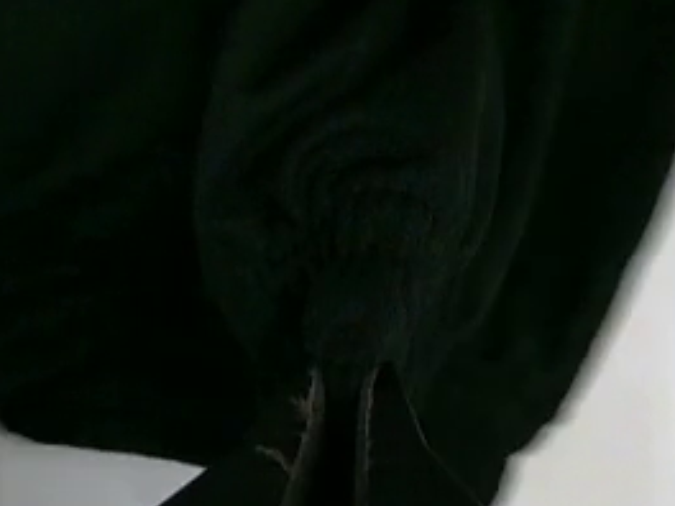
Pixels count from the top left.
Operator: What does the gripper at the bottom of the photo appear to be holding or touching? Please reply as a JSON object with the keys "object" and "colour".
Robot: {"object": "fabric", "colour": "black"}
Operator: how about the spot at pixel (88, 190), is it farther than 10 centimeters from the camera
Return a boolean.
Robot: True
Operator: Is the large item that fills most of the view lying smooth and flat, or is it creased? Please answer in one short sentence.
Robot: It is creased, with curved folds across its middle.
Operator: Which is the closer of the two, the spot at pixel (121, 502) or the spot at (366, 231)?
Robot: The spot at (366, 231)
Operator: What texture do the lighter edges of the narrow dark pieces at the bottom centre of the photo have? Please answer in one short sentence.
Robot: They appear rough and frayed, with ragged bits sticking out on the left.
